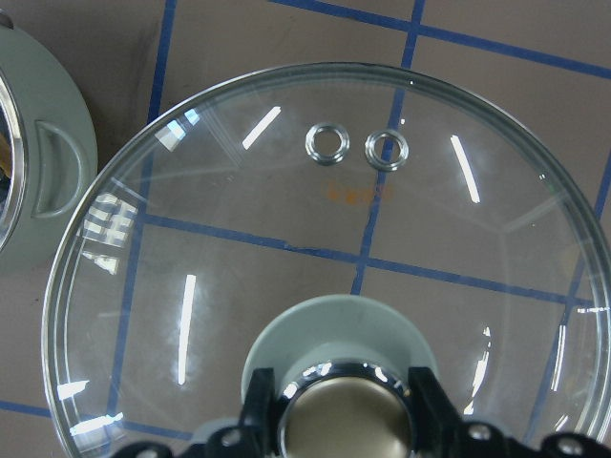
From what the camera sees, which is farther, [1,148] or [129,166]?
[1,148]

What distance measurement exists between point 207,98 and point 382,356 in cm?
11.2

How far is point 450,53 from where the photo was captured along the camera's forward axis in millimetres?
439

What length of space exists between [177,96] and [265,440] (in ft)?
1.28

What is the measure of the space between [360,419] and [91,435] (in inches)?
5.08

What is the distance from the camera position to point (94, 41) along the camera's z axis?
0.43 m

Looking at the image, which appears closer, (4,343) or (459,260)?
(459,260)

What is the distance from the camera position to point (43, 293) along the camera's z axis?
1.529ft

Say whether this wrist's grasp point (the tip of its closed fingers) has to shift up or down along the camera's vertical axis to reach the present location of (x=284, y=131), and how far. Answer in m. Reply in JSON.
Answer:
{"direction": "up", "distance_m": 0.101}

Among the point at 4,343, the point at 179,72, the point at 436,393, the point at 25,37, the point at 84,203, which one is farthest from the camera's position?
the point at 4,343

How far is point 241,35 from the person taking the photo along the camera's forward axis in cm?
43.2

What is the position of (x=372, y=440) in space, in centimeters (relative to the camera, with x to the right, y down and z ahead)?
(1.8, 6.2, 12.7)

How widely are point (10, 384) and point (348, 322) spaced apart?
19.74 inches

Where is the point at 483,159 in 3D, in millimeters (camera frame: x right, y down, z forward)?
(76, -29, 195)

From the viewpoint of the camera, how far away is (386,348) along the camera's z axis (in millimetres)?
145

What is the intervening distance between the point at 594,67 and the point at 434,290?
278mm

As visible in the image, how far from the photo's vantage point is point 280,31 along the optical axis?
1.419 ft

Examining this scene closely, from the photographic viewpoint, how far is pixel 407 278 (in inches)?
18.38

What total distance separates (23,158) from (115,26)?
18.9 cm

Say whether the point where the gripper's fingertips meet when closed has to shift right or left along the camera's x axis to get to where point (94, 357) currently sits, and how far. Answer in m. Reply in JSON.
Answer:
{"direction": "left", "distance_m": 0.105}

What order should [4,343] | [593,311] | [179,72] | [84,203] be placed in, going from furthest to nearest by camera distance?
[4,343] > [179,72] > [593,311] > [84,203]

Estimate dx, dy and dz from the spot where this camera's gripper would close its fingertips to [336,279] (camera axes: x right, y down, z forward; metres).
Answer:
(0.015, -0.005, 0.296)

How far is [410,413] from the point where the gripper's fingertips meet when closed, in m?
0.04

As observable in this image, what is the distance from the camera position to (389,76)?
16.3cm

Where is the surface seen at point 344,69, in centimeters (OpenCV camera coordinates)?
(1.2, -5.8, 16.3)

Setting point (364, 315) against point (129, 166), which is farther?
point (129, 166)

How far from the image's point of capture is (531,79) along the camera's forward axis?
444mm
